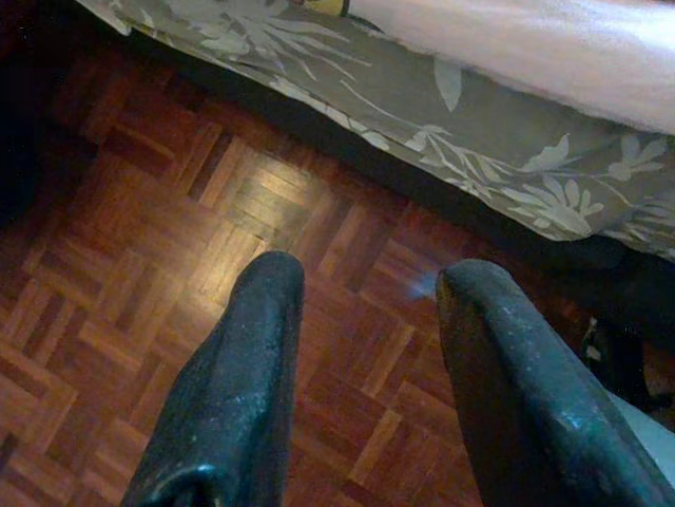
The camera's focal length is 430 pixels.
Which of pixel [382, 147] and the parquet floor near [157, 243] is at the greater distance from the camera?
Answer:
the parquet floor near [157, 243]
Using depth, how far is the parquet floor near [157, 243] from pixel [567, 367]?
Answer:
~75.7 centimeters
I'm trying to figure out if pixel [567, 367] or pixel [186, 180] is closer to the camera. Which?
Answer:
pixel [567, 367]
